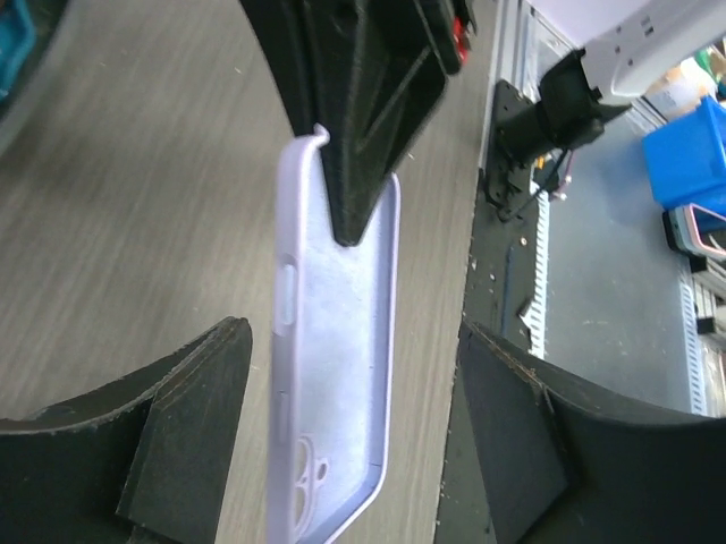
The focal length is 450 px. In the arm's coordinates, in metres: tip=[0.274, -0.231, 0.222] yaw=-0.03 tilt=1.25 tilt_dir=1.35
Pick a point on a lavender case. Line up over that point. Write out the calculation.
Lavender case: pixel (334, 289)
Spot straight below the gripper: (326, 339)
Offset right in the image ≈ 0.002 m
Offset up in the image ≈ 0.019 m
Image right, in the arm's axes = (cos(yaw), sin(yaw)) = (cos(-0.03), sin(-0.03)) = (1.000, -0.030)
Image up, in the arm's axes = (-sin(yaw), cos(yaw)) = (0.030, 1.000)
Move = offset right · image right + offset up · image up = 0.002 · (1.000, -0.030) + 0.019 · (0.030, 1.000) = (0.003, 0.019) m
Target = tip + move = (0.274, -0.231) + (0.003, 0.019) = (0.277, -0.212) m
Distance to move = √(0.003² + 0.019²) = 0.019 m
Lined up before moving (within 0.02 m)? 0.019 < 0.02, so yes
